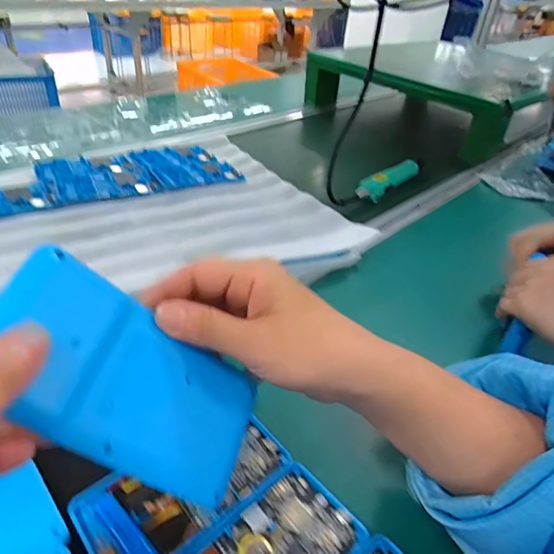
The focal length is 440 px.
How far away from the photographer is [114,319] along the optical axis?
20.1 cm

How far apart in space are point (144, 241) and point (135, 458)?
370 mm

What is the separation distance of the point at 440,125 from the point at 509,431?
1.538 meters

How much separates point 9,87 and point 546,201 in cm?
240.9

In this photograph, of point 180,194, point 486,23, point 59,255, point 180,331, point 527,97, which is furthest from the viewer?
point 486,23

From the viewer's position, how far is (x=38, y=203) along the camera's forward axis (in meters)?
0.557

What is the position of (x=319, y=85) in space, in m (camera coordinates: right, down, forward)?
(0.104, -0.471, 1.081)

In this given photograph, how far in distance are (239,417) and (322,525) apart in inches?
4.63

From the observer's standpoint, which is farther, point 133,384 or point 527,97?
point 527,97

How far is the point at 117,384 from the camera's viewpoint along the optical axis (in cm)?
19.6

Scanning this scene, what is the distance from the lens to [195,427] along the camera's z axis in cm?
22.0

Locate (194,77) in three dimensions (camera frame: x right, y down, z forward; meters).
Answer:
(-0.492, -1.194, 2.628)

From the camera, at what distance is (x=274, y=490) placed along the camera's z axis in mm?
307

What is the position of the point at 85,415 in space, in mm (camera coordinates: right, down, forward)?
(-80, 58, 184)

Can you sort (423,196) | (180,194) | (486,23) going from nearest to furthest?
(180,194) → (423,196) → (486,23)

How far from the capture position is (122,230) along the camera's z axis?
55.0 centimetres

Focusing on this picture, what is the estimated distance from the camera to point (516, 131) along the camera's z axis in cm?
120.1

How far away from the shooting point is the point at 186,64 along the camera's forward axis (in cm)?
259.0

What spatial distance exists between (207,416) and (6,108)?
256.3 centimetres

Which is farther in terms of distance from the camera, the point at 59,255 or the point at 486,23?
the point at 486,23

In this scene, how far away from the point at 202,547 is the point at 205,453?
0.097 metres

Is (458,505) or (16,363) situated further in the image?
(458,505)

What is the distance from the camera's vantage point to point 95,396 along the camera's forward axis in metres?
0.188
